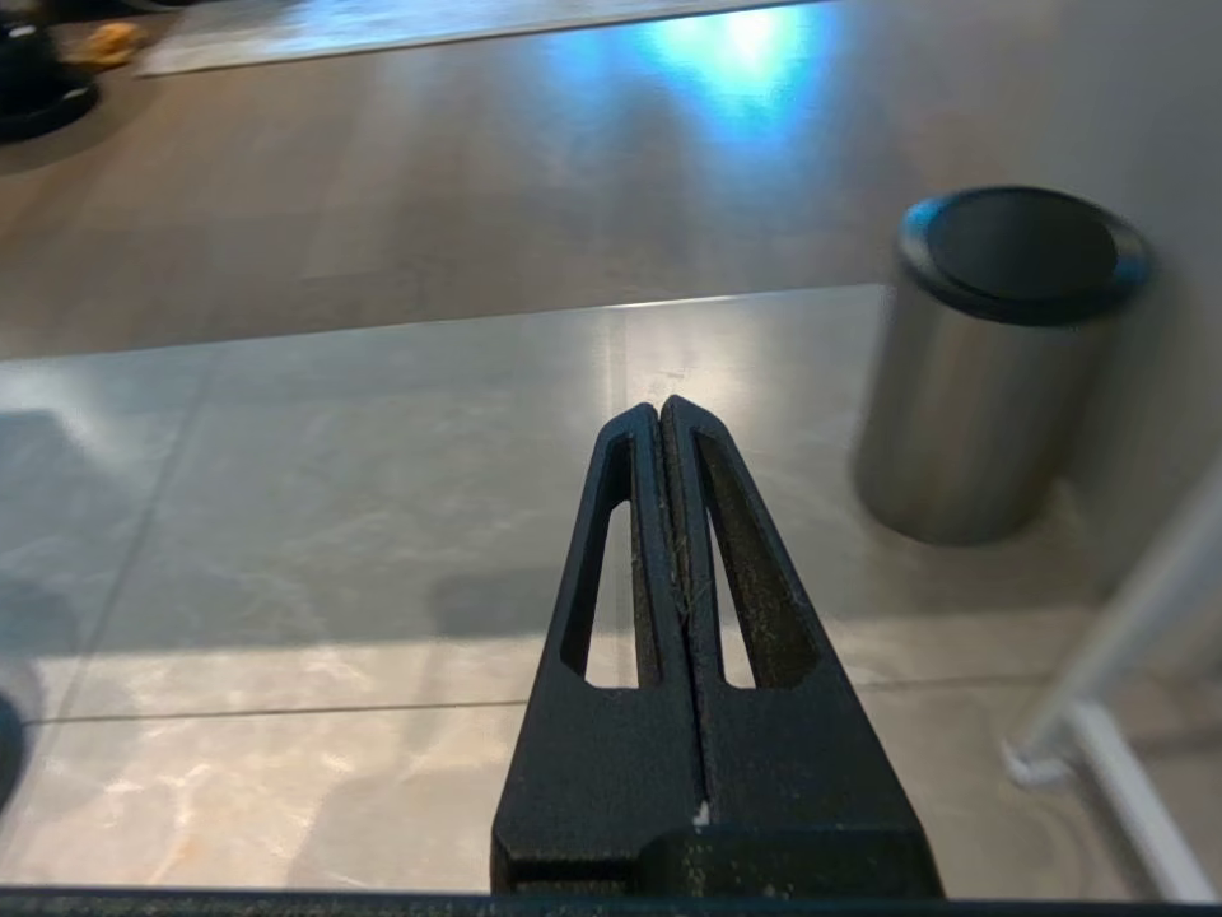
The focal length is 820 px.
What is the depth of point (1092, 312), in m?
0.631
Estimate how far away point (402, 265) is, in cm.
124.4
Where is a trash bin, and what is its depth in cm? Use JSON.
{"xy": [1025, 263], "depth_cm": 67.2}
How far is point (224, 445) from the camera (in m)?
1.033
